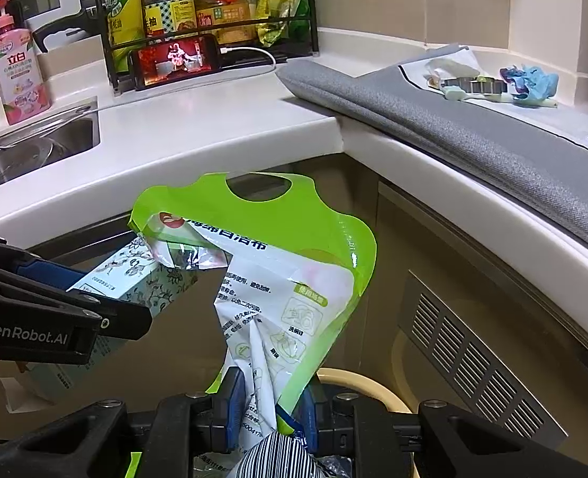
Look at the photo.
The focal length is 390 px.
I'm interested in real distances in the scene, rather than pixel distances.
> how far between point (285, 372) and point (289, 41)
Approx. 75.7 cm.
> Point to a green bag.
(277, 276)
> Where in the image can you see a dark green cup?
Not in this picture.
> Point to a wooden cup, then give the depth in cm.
Not in this picture.
